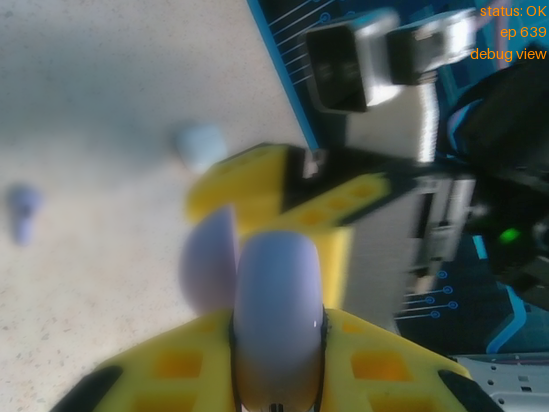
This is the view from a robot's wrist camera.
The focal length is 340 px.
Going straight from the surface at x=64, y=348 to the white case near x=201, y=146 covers 19.5 centimetres.
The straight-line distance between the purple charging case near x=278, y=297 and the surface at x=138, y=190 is 23.4 centimetres.
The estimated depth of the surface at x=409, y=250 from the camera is 13.0 centimetres.
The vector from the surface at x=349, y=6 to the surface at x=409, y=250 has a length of 54.4 centimetres.
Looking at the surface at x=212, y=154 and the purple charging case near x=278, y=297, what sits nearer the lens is the purple charging case near x=278, y=297.
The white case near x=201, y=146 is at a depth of 32.4 centimetres.
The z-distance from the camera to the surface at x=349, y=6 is 54.9 centimetres.
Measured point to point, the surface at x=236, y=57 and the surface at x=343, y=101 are 34.4 centimetres apart.
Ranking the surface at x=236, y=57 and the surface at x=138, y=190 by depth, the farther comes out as the surface at x=236, y=57.
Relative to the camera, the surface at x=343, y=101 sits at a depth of 16.8 centimetres.
